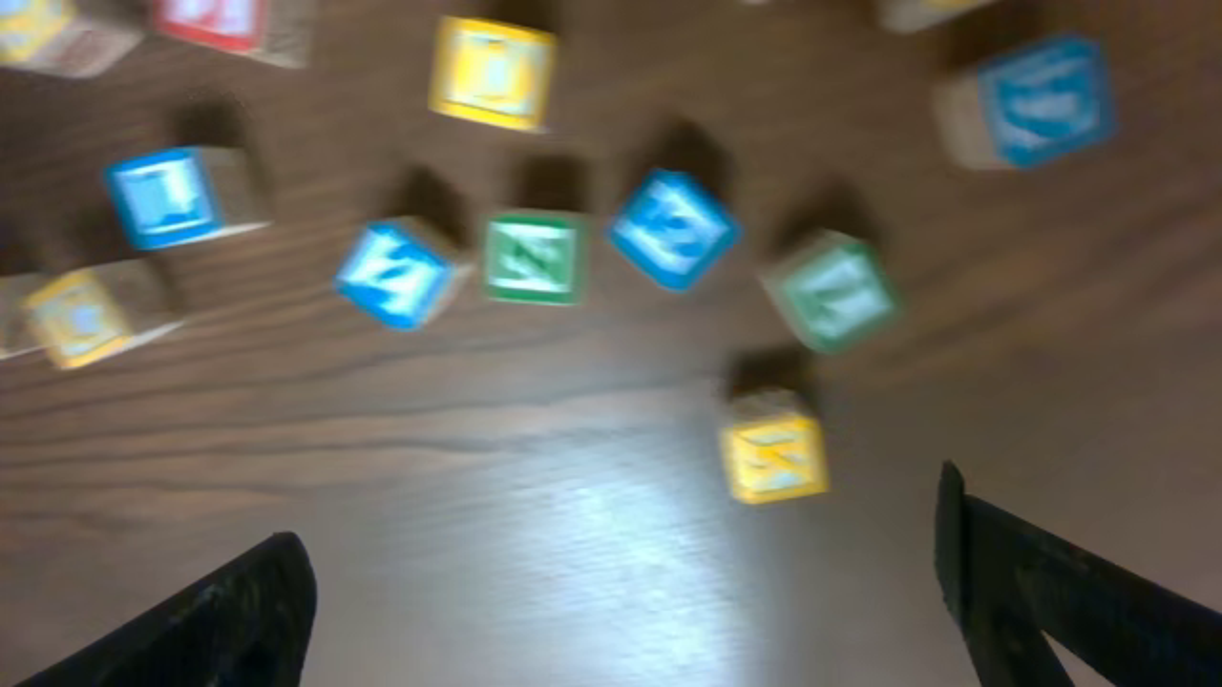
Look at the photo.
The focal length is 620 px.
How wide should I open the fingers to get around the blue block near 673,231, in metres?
0.034
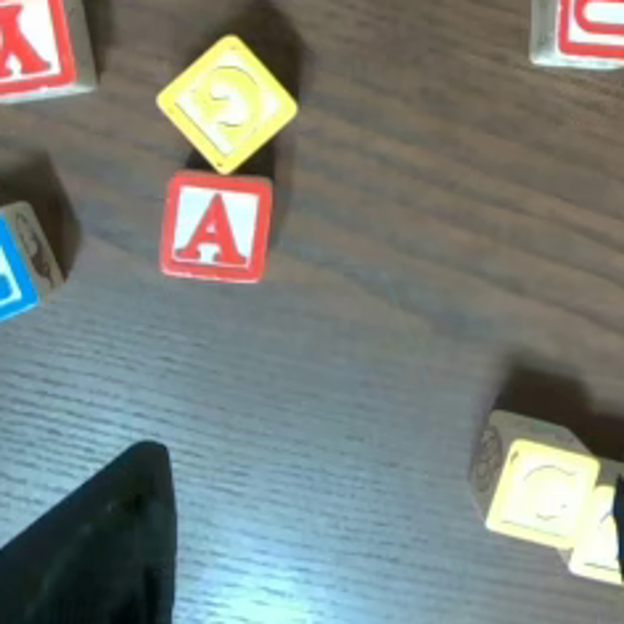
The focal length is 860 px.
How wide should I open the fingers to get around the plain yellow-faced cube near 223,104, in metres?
0.029
